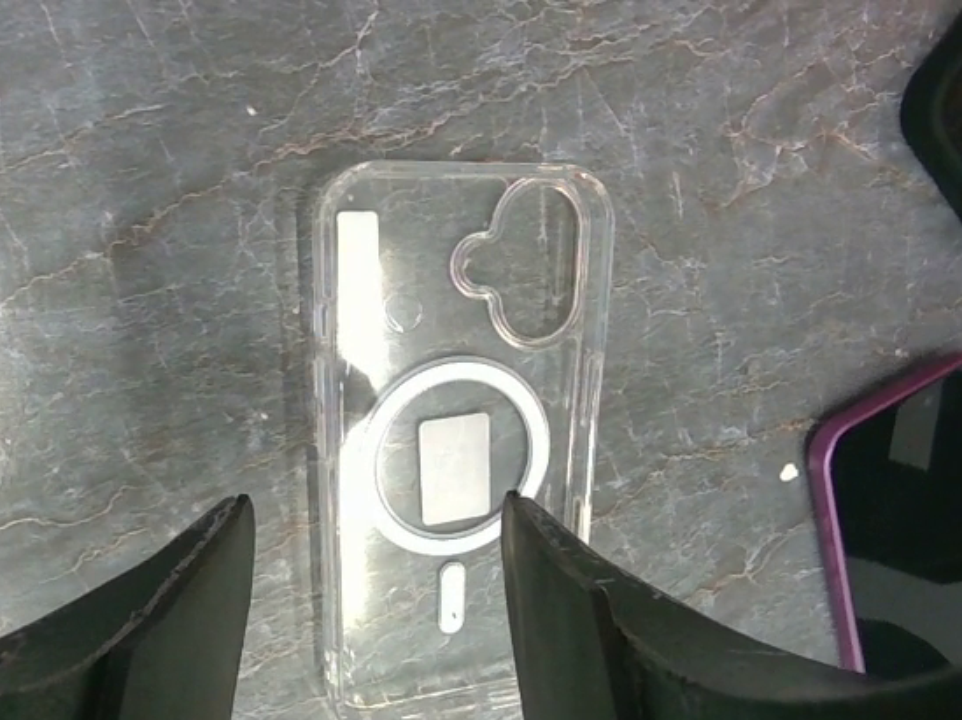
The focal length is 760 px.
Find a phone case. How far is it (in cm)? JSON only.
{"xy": [465, 246], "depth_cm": 19.2}
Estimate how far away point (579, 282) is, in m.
0.205
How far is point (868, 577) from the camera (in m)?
0.263
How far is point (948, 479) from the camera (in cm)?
26.1
